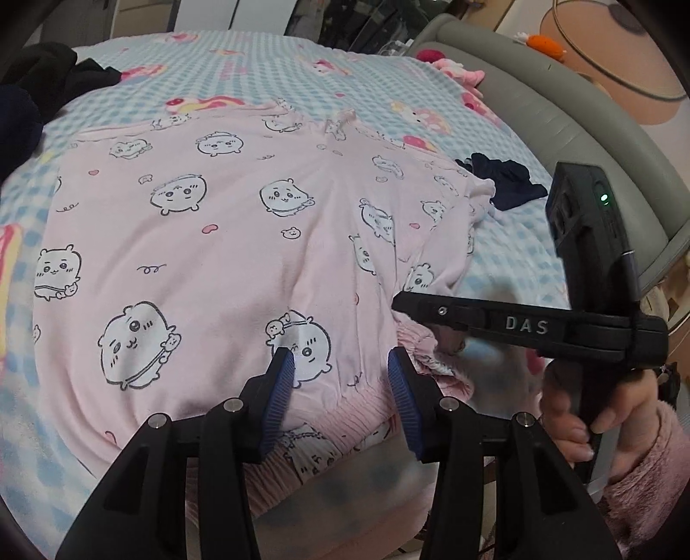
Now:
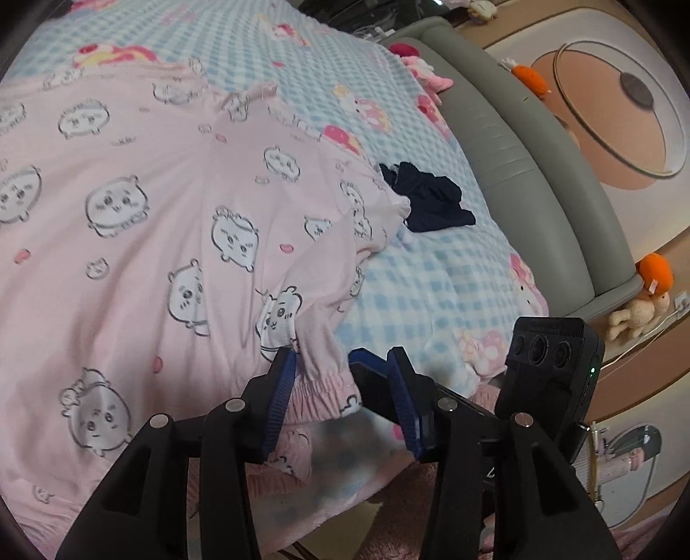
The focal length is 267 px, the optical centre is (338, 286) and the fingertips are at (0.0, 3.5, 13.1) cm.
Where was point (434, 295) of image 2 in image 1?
[532, 258]
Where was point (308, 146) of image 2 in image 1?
[400, 153]
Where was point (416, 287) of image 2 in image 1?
[517, 251]
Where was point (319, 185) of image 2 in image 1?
[421, 180]
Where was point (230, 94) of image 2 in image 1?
[326, 121]
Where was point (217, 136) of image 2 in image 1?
[334, 151]
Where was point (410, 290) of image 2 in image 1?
[513, 253]
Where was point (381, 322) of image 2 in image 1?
[500, 274]
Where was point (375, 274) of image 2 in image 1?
[484, 240]
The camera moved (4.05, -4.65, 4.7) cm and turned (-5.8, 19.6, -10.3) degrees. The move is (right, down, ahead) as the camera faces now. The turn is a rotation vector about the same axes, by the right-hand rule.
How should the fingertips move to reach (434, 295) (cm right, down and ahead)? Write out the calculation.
Match in image 1: (532, 258)
Lens distortion: large, but it has little effect on this depth
Without the rotation = (532, 258) rotated by (5.8, -19.6, 10.3) degrees = (422, 260)
Shift in y = 260 - 295 = -35 px
Pixels from centre = 260 - 286 = -26 px
Depth = (focal length × move down - pixels from centre × move ahead) / shift = (267 × (-4.65) - (-26) × 4.7) / (-35) = (-1241.55 - (-122.2)) / (-35) = -1119.35 / (-35) = 32.0 cm
Right of the camera ≈ 12.1 cm
Down from the camera ≈ 1.0 cm
From the fingertips = (right, down, depth) - fingertips = (12.1, 1.0, 32.0) - (0.0, 3.5, 13.1) = (12.1, -2.5, 18.9) cm
Between the fingers? no
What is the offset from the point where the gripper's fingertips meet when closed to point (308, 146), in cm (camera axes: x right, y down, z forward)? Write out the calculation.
Match in image 1: (400, 153)
Lens distortion: too large to triangulate
Depth ≈ 26.9 cm
Right of the camera ≈ -3.3 cm
Down from the camera ≈ -15.8 cm
From the fingertips = (right, down, depth) - fingertips = (-3.3, -15.8, 26.9) - (0.0, 3.5, 13.1) = (-3.3, -19.3, 13.8) cm
Between the fingers? no
